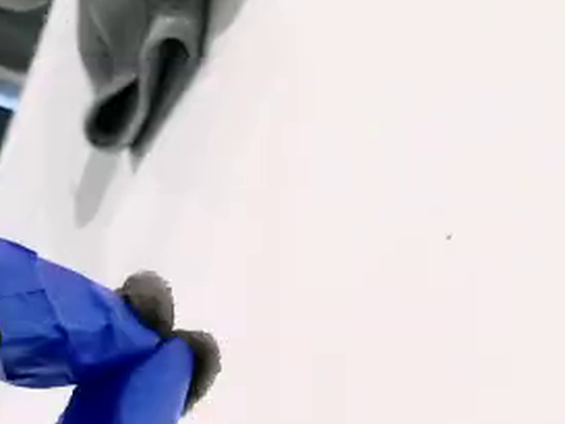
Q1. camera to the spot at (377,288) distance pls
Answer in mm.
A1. About 198 millimeters

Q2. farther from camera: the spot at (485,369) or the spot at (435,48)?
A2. The spot at (435,48)

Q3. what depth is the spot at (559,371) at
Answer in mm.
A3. About 150 millimeters

